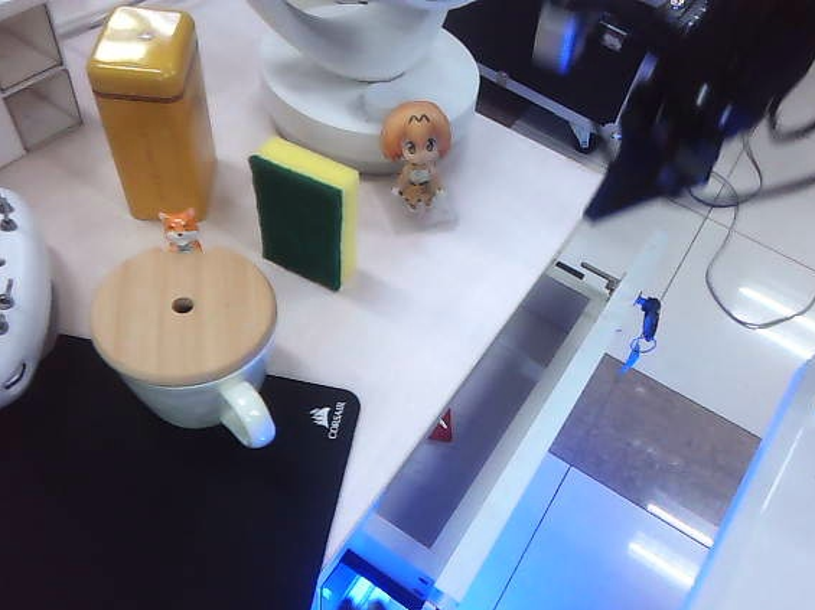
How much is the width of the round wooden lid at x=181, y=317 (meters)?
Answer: Around 0.103 meters, I'd say.
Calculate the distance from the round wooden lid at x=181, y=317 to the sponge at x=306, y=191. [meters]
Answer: Approximately 0.128 meters.
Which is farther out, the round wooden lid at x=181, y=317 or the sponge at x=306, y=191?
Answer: It's the sponge.
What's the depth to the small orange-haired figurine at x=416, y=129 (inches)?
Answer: Its depth is about 20.1 inches.
